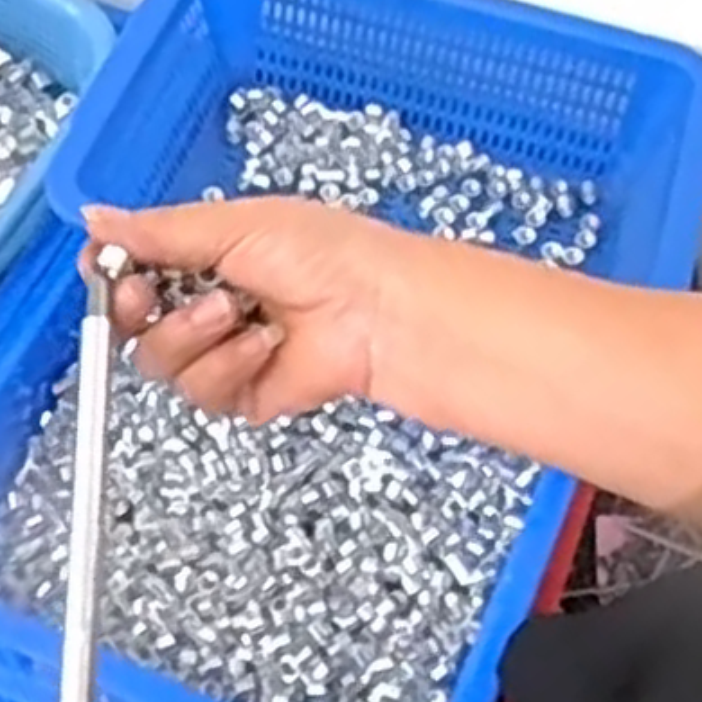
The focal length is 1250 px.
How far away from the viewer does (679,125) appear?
69.8cm

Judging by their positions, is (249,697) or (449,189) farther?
(449,189)

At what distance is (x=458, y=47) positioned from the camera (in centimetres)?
72.9

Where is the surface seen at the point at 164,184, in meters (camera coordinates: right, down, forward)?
(-0.106, -0.094, 0.710)

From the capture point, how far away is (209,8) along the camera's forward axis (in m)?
0.729

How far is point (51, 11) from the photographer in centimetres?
75.2

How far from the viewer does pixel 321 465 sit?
0.673 meters

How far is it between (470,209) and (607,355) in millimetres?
331

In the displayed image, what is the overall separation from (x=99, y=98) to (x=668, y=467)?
0.359 meters

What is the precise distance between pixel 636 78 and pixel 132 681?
42.2cm

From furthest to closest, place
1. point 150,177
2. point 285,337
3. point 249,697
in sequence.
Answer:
point 150,177 → point 249,697 → point 285,337

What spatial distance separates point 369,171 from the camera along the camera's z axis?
75.1 cm

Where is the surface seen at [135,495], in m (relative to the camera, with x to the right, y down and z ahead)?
(-0.116, 0.078, 0.668)

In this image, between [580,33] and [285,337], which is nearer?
[285,337]

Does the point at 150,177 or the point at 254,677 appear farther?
the point at 150,177

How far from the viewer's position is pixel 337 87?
766 millimetres

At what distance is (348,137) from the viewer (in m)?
0.760

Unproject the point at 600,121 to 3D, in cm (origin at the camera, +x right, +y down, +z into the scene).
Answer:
(14.4, -13.3, 73.2)

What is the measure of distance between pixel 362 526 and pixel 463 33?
11.35 inches

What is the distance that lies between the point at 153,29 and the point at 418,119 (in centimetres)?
17.5

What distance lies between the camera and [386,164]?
75.4 cm

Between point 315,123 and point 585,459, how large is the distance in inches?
15.09

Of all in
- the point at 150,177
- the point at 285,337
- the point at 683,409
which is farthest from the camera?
the point at 150,177
